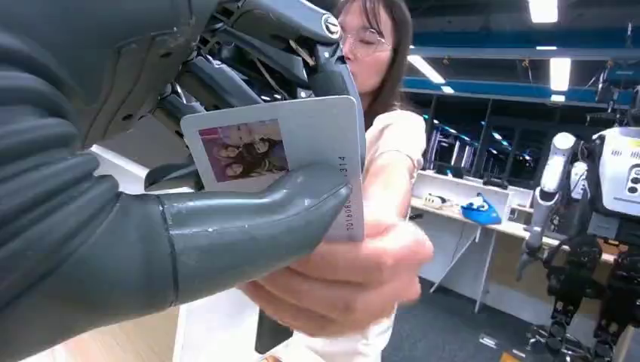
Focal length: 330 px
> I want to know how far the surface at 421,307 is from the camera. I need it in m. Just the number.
2.48
